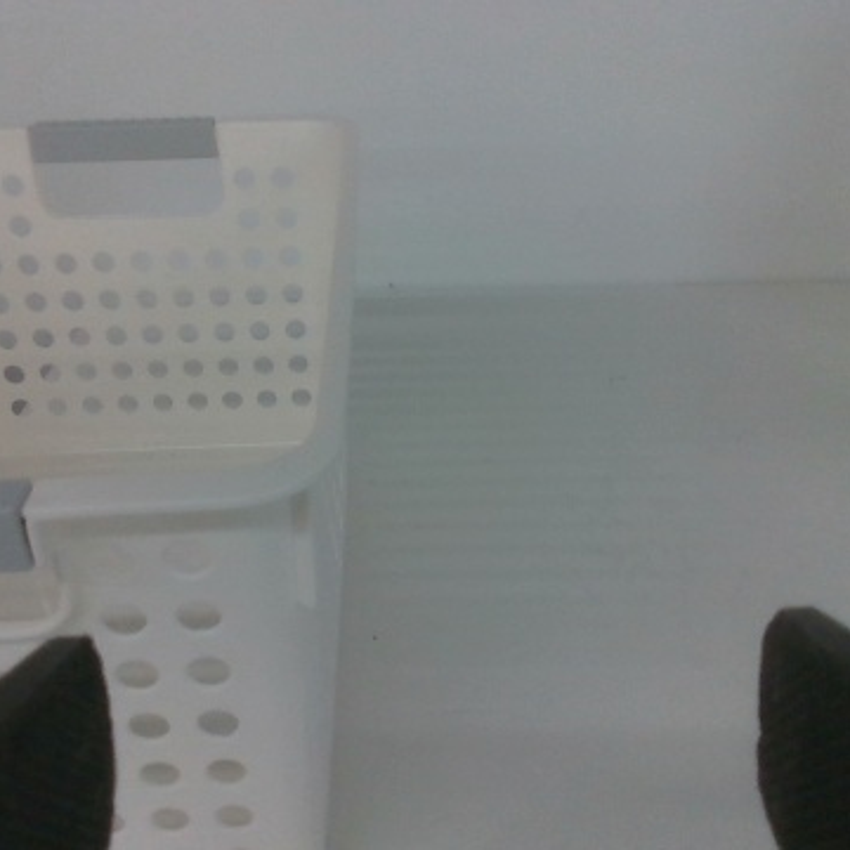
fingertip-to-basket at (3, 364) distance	40.1 cm
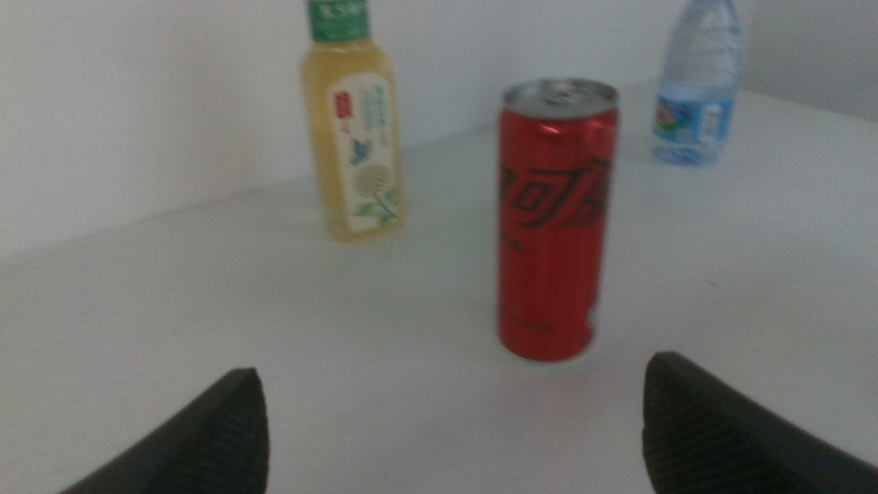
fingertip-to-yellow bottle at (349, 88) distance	34.8 cm
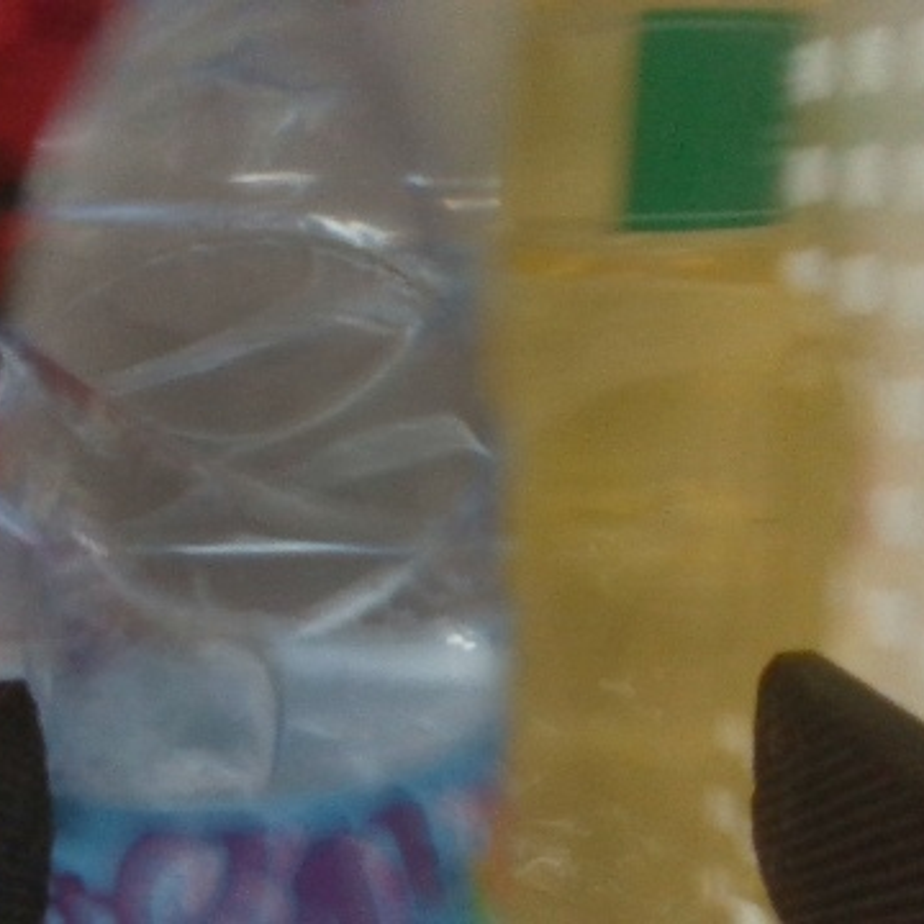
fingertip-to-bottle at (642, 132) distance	14.0 cm
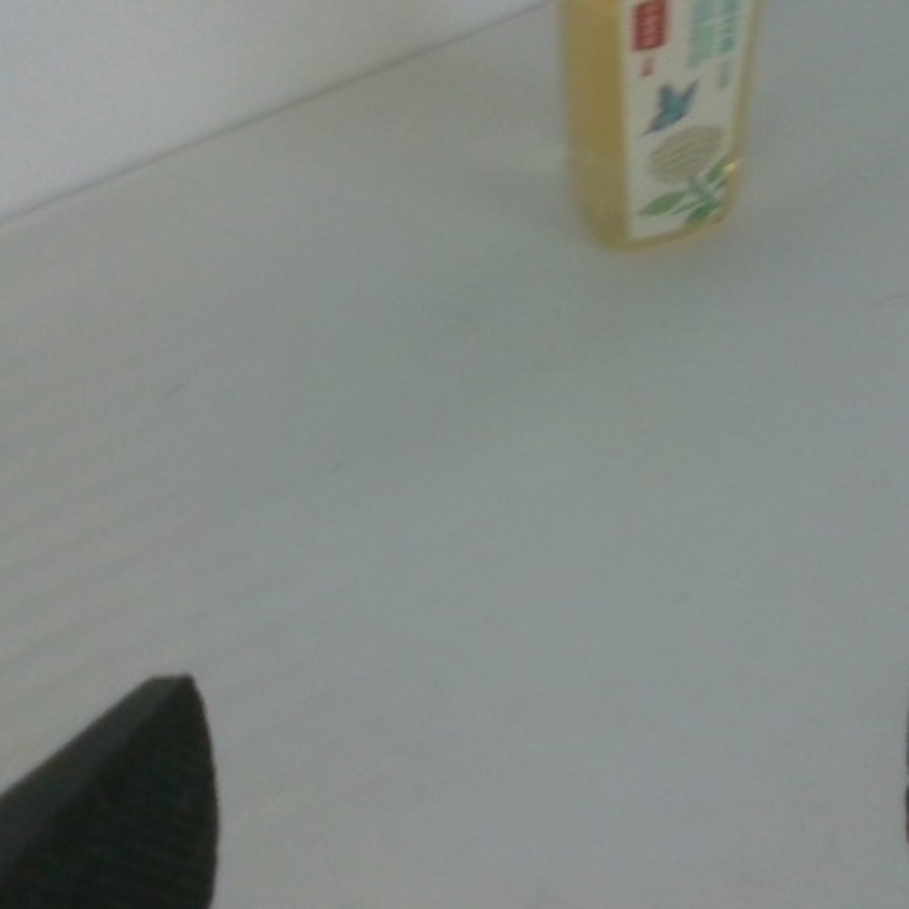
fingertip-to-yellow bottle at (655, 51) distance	28.7 cm
